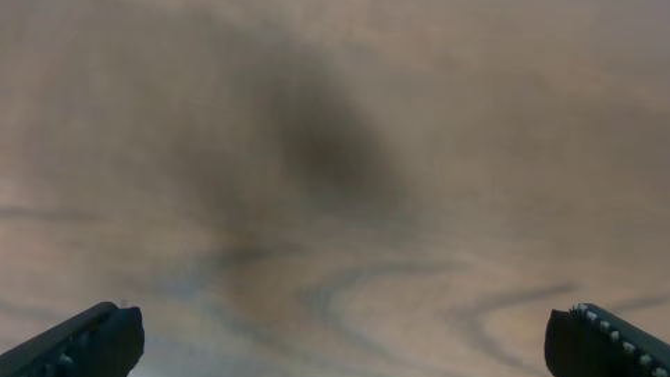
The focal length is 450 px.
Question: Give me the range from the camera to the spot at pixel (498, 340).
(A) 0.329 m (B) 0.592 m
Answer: A

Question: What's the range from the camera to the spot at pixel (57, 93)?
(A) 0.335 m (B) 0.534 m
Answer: A

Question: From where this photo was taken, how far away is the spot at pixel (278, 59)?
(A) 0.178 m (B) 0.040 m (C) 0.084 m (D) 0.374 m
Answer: D

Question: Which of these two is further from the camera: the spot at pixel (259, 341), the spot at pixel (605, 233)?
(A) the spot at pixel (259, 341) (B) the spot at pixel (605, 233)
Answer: B

